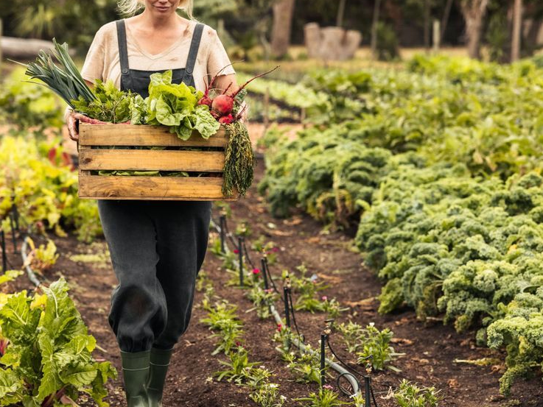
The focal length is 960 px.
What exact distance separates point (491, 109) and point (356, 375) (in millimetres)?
5302

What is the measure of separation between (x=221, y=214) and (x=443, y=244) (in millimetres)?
2357

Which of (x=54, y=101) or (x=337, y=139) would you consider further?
(x=54, y=101)

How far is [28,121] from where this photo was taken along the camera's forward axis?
10256 millimetres

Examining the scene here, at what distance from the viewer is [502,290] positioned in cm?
465

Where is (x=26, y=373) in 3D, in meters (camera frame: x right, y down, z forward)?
(-0.99, 0.69, 3.85)

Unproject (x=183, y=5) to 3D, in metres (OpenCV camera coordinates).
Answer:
(-0.36, -0.80, 3.83)

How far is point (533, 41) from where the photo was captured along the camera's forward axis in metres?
34.2

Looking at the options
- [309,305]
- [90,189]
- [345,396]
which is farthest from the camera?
[309,305]

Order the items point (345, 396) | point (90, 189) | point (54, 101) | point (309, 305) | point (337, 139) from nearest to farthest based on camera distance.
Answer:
point (90, 189) < point (345, 396) < point (309, 305) < point (337, 139) < point (54, 101)

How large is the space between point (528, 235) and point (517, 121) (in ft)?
10.1

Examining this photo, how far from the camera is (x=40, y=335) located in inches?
148

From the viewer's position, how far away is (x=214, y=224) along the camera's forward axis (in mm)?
7562

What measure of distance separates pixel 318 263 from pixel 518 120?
235 cm

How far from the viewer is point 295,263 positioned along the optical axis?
7.05 m

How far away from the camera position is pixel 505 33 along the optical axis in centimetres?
2964

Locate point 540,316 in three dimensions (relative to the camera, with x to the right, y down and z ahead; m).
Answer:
(1.15, 0.48, 4.17)

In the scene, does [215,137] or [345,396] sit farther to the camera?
[345,396]

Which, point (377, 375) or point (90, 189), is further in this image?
point (377, 375)

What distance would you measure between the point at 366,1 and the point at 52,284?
37869 millimetres

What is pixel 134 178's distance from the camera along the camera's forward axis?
11.7 ft

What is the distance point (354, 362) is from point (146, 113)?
6.32 feet

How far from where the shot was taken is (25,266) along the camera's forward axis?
6039mm
